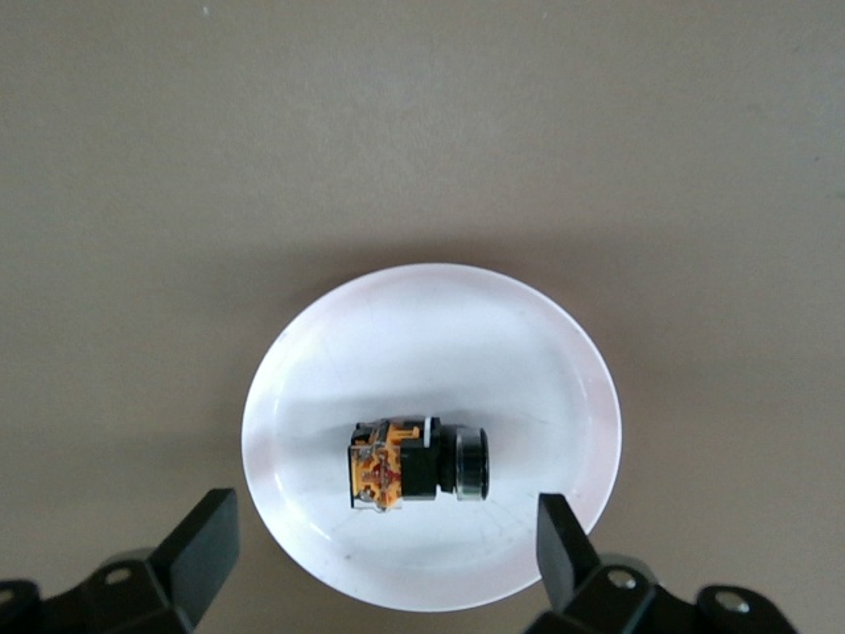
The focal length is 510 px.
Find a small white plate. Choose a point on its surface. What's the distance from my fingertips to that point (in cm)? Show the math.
Where the fingertips would meet: at (392, 505), depth ≈ 16.4 cm
Small white plate: at (458, 344), depth ≈ 25.6 cm
Ahead = object depth − fingertip depth = 25.6 − 16.4 = 9.2 cm
Right of the fingertips ≈ 2.7 cm
Down from the fingertips ≈ -4.7 cm
Distance = √(ahead² + right² + down²) = √(9.2² + 2.7² + (-4.7)²) = 10.7 cm
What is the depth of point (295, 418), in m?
0.261
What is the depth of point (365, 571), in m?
0.274
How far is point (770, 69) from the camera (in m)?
0.232
